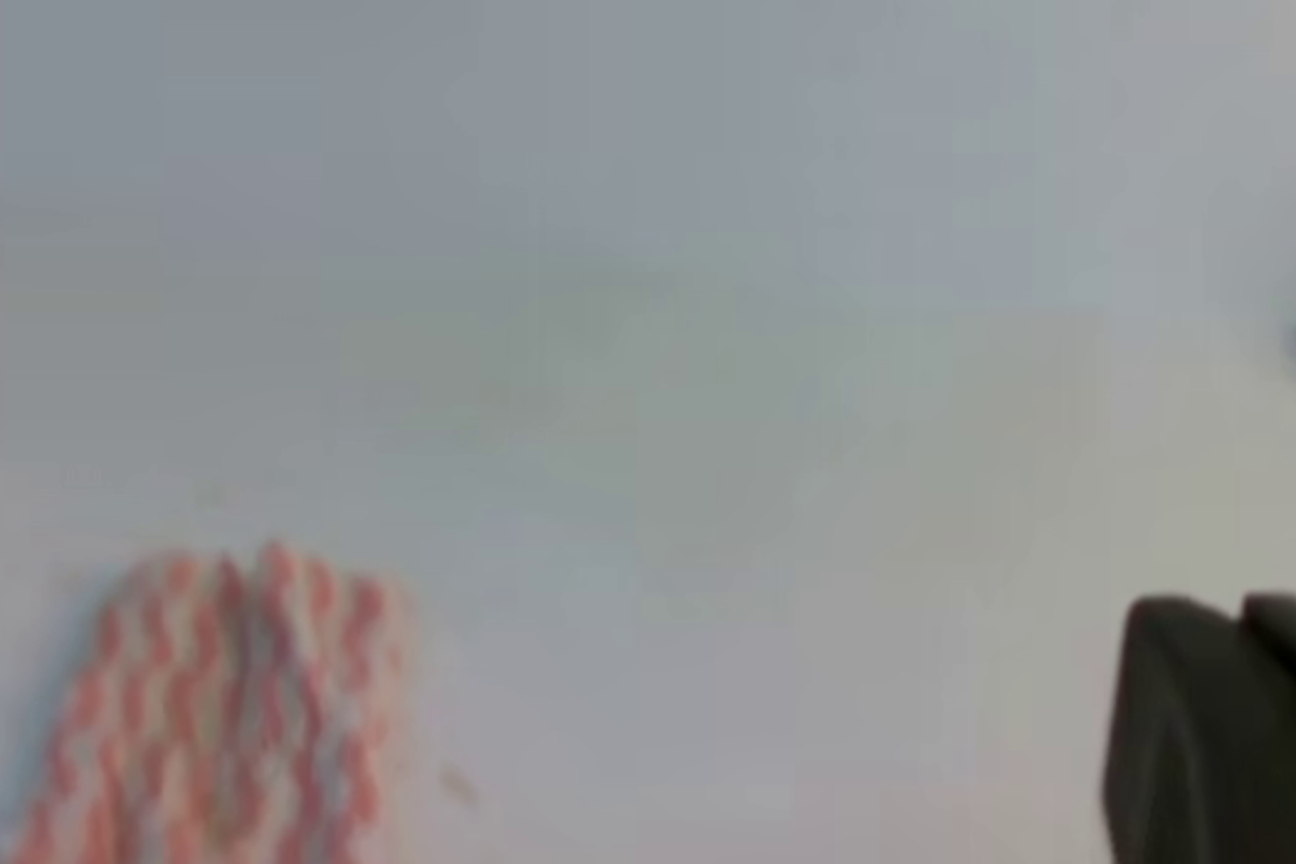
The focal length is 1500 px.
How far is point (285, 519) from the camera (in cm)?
44.9
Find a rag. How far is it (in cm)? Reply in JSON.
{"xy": [218, 714], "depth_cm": 36.3}
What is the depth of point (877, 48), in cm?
56.9
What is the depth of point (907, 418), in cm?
55.2
